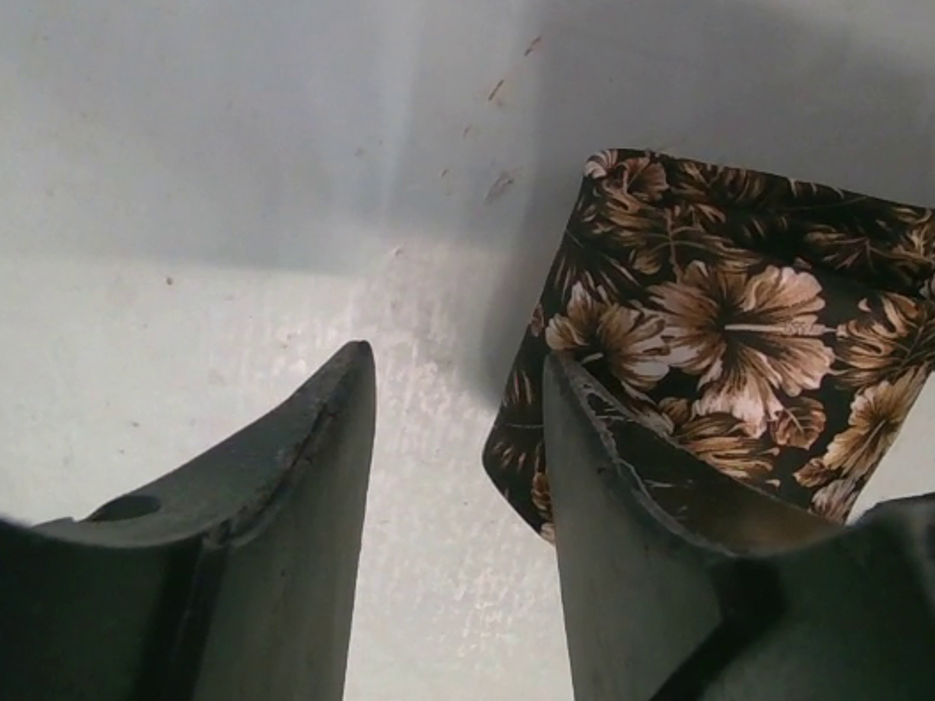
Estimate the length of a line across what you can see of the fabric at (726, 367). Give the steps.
Real span ≈ 7.1 cm
Opposite edges: (526, 329), (912, 403)
Apparent span = √((912 - 526)² + (403 - 329)²) = 393 px
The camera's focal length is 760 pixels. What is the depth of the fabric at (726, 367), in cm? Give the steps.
Depth = focal length · real span / apparent span = 760 · 7.1 / 393 = 13.7 cm
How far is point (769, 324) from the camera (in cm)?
13.3
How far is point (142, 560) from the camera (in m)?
0.04
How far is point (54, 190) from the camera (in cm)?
15.1
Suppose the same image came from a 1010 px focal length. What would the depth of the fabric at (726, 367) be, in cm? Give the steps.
Depth = focal length · real span / apparent span = 1010 · 7.1 / 393 = 18.2 cm
